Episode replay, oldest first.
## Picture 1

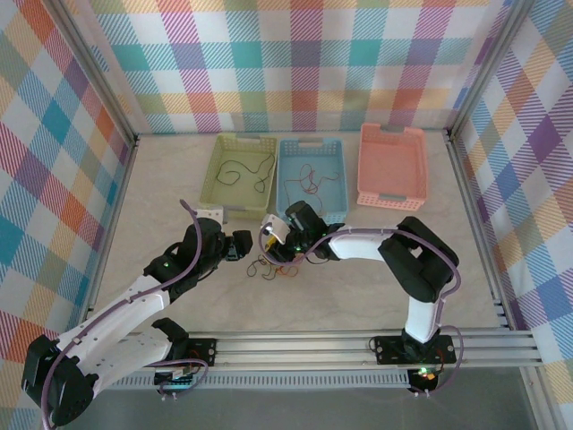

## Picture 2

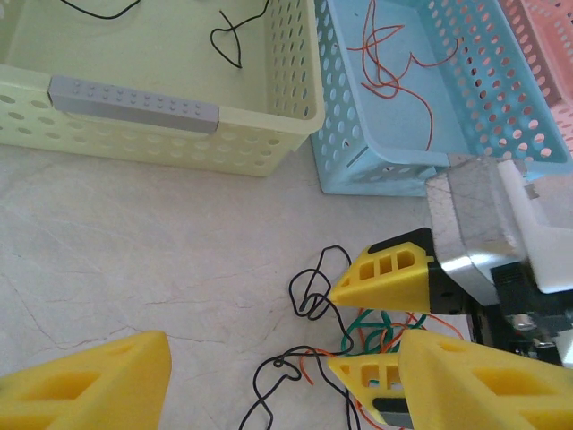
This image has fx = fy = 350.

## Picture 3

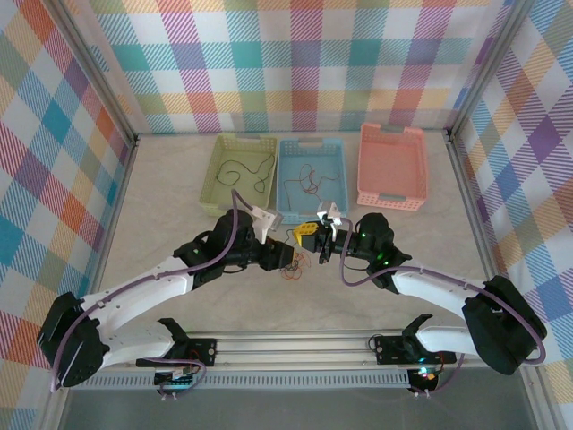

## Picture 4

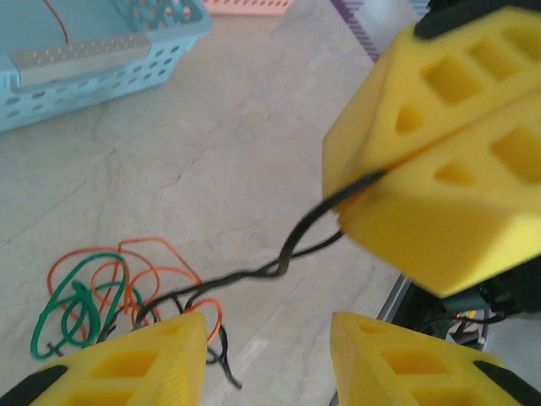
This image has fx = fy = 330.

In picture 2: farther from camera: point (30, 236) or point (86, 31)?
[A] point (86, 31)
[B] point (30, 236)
[A] point (86, 31)
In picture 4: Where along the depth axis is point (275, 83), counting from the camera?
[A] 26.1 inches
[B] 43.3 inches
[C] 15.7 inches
[C] 15.7 inches
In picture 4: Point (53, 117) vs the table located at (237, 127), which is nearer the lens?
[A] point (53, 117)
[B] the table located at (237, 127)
[A] point (53, 117)
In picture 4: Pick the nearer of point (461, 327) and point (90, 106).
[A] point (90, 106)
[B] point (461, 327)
[A] point (90, 106)
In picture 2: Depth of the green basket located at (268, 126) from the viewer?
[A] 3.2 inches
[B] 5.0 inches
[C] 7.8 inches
[C] 7.8 inches
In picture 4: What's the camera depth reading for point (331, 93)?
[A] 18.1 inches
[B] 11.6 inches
[A] 18.1 inches
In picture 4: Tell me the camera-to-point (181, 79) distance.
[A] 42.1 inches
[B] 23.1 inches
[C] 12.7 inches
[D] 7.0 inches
[C] 12.7 inches
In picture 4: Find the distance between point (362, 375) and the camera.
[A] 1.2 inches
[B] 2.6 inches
[B] 2.6 inches
